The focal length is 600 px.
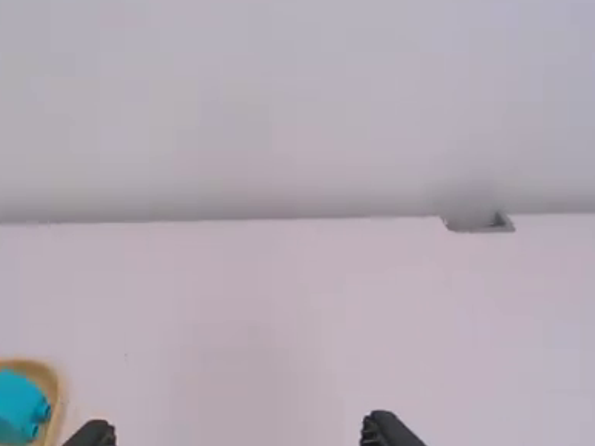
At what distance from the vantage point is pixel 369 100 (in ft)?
1.868

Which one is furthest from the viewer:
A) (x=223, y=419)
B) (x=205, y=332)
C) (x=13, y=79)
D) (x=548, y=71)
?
(x=548, y=71)

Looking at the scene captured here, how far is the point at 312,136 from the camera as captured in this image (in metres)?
0.581

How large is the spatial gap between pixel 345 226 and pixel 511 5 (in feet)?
0.793

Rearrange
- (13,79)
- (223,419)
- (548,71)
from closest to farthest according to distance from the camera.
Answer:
(223,419)
(13,79)
(548,71)

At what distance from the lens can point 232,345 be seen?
0.438m

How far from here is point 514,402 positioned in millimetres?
409

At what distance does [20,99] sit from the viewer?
20.78 inches

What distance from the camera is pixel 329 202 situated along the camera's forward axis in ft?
2.033

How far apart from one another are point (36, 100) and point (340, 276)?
318mm

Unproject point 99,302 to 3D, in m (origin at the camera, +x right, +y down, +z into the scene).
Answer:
(-0.159, 0.064, 0.469)

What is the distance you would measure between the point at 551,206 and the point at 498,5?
8.83 inches

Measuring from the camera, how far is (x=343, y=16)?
528mm

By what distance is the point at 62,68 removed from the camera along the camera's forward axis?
519 mm

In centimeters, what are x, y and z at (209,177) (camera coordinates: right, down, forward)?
(-8.7, -4.5, 59.1)

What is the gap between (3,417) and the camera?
1.096 ft

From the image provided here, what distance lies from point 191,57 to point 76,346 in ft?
0.881

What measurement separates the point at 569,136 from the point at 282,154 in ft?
0.921

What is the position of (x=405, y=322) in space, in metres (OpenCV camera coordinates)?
(0.082, 0.077, 0.472)

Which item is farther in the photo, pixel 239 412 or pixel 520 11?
pixel 520 11

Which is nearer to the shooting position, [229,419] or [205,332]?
[229,419]

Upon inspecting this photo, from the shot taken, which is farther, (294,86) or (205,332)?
(294,86)

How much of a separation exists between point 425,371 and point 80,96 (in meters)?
0.377
